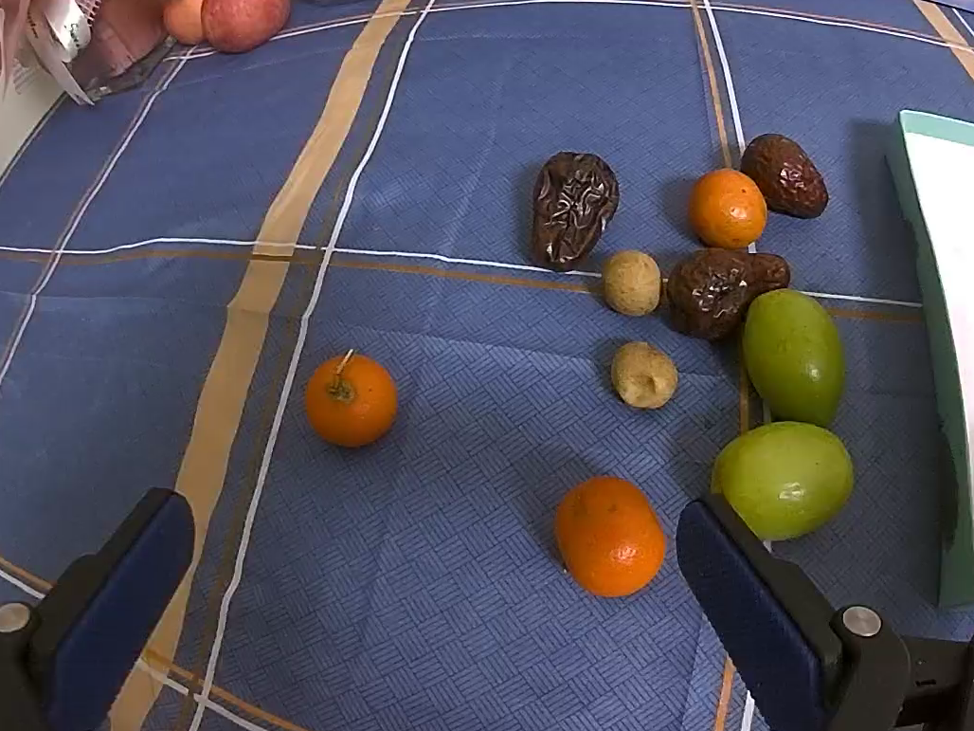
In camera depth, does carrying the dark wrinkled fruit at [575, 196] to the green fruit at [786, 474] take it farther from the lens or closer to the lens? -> Closer
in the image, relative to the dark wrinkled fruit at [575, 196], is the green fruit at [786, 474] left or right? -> Right
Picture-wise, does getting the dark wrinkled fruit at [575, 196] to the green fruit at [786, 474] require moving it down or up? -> Down
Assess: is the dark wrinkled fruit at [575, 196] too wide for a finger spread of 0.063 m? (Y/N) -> N
